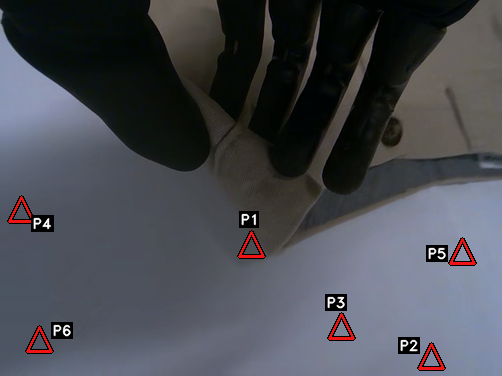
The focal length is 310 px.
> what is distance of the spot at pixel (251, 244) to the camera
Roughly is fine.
18 centimeters
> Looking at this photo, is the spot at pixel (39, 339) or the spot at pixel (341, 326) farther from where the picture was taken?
the spot at pixel (341, 326)
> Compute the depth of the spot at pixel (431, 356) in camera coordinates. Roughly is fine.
20 centimeters
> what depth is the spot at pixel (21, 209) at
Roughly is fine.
16 centimeters
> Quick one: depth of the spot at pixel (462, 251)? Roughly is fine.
22 centimeters
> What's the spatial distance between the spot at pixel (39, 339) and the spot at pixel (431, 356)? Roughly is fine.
23 centimeters
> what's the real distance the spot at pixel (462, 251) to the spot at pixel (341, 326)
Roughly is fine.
11 centimeters
